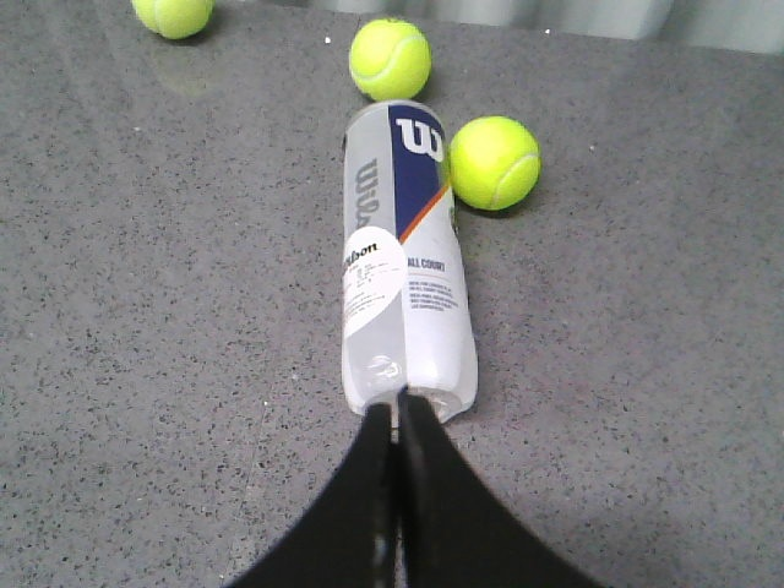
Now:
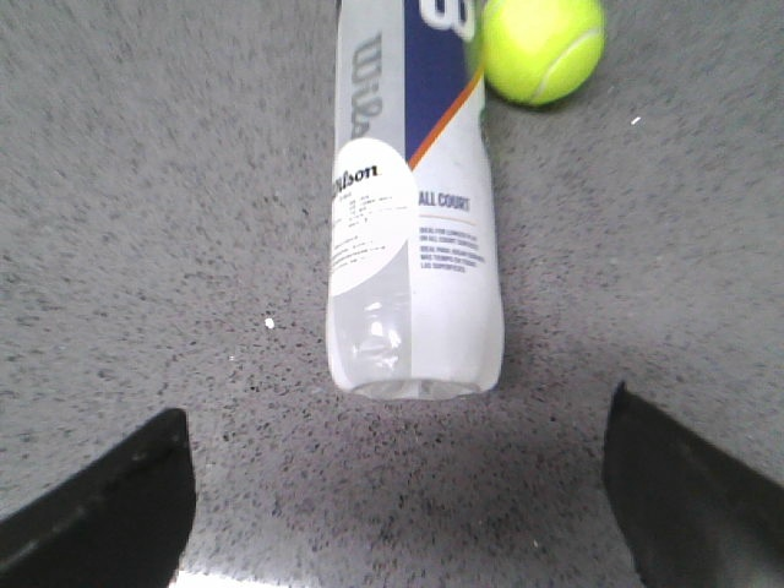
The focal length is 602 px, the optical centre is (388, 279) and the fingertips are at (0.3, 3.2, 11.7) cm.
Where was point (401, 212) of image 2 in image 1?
[395, 272]
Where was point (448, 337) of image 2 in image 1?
[433, 355]
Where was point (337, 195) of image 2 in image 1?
[347, 269]
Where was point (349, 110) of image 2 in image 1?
[354, 210]
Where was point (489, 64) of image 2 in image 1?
[456, 181]
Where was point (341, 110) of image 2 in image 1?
[348, 212]
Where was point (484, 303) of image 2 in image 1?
[458, 333]
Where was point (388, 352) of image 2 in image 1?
[390, 368]
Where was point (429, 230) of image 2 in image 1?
[416, 283]
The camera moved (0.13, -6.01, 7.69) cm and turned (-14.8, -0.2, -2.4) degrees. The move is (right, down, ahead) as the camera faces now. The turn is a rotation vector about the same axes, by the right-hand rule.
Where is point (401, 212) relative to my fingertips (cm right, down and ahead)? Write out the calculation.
In image 1: (395, 272)
Lens distortion: small
Without the rotation = (395, 272) rotated by (14.8, 0.2, 2.4) degrees = (401, 113)
Parallax in y = 113 - 212 = -99 px
Pixels from centre = 113 - 279 = -166 px
Depth = (focal length · move down - pixels from centre · move ahead) / parallax = (602 · (-6.01) - (-166) · 7.69) / (-99) = (-3618.02 - (-1276.54)) / (-99) = -2341.48 / (-99) = 23.7 cm
Right of the camera = (x - centre x) · depth / focal length = (401 - 388) · 23.7 / 602 = 0.5 cm
Down from the camera = (y - centre y) · depth / focal length = (212 - 279) · 23.7 / 602 = -2.6 cm
Offset = (right, down, depth) - fingertips = (0.5, -2.6, 23.7) - (0.3, 3.2, 11.7) = (0.2, -5.8, 12.0) cm
Between the fingers? no
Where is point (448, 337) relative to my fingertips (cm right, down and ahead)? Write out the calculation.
In image 1: (433, 355)
Lens distortion: small
Without the rotation = (433, 355) rotated by (14.8, 0.2, 2.4) degrees = (435, 201)
Parallax in y = 201 - 337 = -136 px
Pixels from centre = 201 - 279 = -78 px
Depth = (focal length · move down - pixels from centre · move ahead) / parallax = (602 · (-6.01) - (-78) · 7.69) / (-136) = (-3618.02 - (-599.82)) / (-136) = -3018.2 / (-136) = 22.2 cm
Right of the camera = (x - centre x) · depth / focal length = (448 - 388) · 22.2 / 602 = 2.2 cm
Down from the camera = (y - centre y) · depth / focal length = (337 - 279) · 22.2 / 602 = 2.1 cm
Offset = (right, down, depth) - fingertips = (2.2, 2.1, 22.2) - (0.3, 3.2, 11.7) = (1.9, -1.1, 10.5) cm
Between the fingers? no
